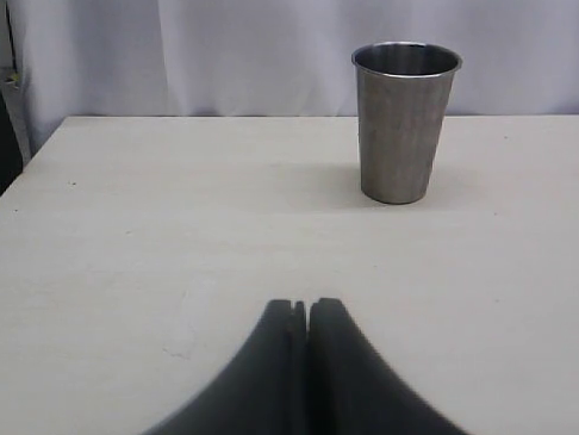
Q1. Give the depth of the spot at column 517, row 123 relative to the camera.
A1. About 26.1 inches from the camera.

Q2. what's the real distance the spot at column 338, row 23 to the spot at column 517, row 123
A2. roughly 9.2 inches

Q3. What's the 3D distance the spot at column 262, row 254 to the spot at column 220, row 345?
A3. It comes to 3.9 inches.

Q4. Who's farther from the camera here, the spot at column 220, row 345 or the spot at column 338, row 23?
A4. The farther one is the spot at column 338, row 23.

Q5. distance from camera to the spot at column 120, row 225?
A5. 19.5 inches or so.

